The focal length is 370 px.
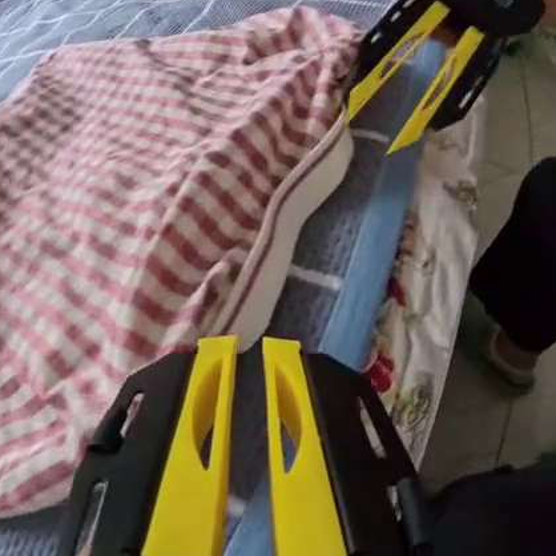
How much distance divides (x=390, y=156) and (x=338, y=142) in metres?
0.055

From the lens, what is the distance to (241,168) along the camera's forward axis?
0.344 metres

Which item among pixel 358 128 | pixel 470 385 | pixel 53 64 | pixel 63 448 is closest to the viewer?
pixel 63 448

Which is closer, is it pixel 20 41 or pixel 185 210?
pixel 185 210

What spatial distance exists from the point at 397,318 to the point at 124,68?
546mm

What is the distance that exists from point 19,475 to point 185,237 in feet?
0.796

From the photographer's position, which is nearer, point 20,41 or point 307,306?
point 307,306

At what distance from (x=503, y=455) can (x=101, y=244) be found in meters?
0.820

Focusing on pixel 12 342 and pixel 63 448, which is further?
pixel 12 342

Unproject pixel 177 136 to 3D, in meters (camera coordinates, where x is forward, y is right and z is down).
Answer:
(0.421, -0.115, -0.170)

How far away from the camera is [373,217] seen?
0.329m

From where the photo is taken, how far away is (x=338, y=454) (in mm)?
78

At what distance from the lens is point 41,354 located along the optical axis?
27.6cm

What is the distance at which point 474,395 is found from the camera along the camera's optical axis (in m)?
0.716

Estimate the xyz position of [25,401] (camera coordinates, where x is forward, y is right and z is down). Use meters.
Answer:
(0.262, -0.216, 0.099)

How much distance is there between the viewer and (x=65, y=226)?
36.8cm

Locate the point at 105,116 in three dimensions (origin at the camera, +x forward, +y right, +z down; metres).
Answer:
(0.477, -0.236, -0.237)

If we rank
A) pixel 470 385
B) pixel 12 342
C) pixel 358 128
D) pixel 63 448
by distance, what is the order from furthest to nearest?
pixel 470 385 → pixel 358 128 → pixel 12 342 → pixel 63 448

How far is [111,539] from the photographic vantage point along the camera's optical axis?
54mm

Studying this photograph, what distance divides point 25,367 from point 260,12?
64.1cm

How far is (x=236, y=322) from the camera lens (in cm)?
27.9

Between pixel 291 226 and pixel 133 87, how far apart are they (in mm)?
369

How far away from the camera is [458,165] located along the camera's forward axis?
37.6 cm
